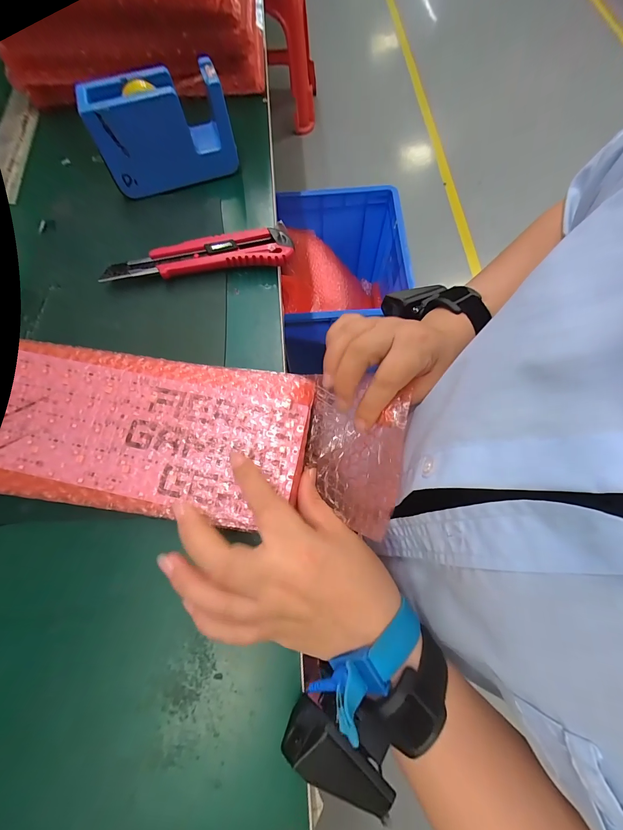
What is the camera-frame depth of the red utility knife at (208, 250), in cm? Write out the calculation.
Opposite edges: (98, 279), (293, 241)
Real size parallel to the image plane ≈ 19.0 cm
Apparent size = √((293 − 98)² + (279 − 241)²) = 199 px
Focal length ≈ 310 px
Depth = focal length × real size / apparent size = 310 × 19.0 / 199 = 29.6 cm
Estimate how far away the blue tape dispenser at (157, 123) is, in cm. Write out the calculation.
Opposite edges: (88, 132), (225, 99)
Real size parallel to the image plane ≈ 14.2 cm
Apparent size = √((225 − 88)² + (132 − 99)²) = 141 px
Depth = focal length × real size / apparent size = 310 × 14.2 / 141 = 31.2 cm
